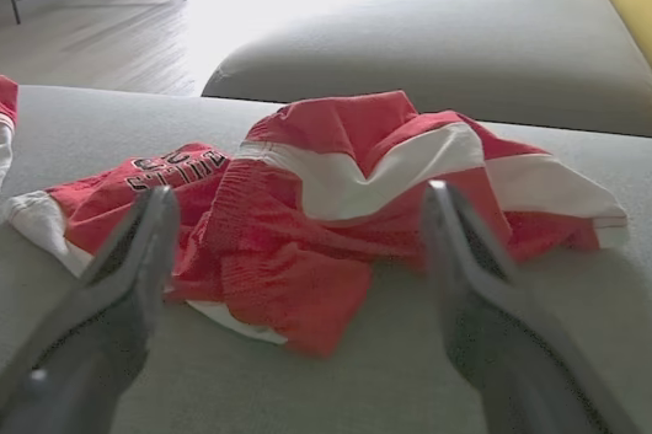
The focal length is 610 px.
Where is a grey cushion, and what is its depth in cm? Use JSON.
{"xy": [476, 26], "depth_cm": 81.1}
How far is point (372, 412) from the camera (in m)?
0.250
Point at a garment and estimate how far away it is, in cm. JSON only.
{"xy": [295, 208], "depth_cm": 29.0}
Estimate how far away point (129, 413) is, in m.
0.258
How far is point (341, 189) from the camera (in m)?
0.281
